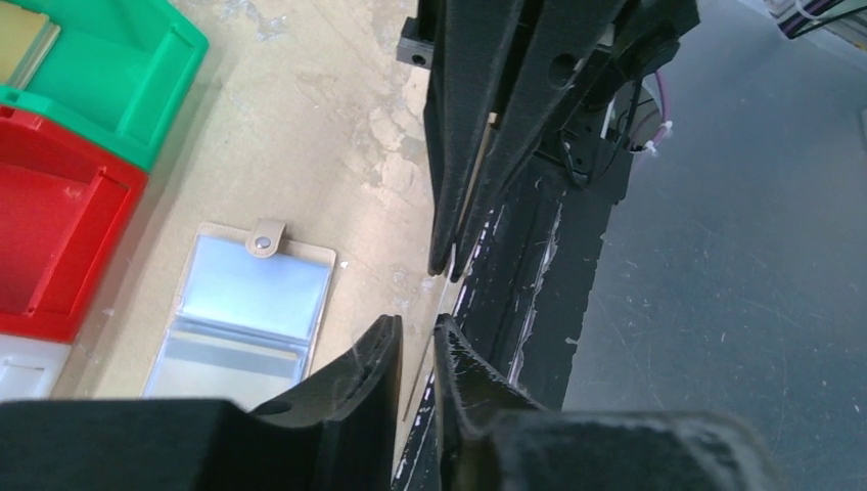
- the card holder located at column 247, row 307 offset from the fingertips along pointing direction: 4.2 inches
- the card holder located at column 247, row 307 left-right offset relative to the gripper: left 5.3 inches
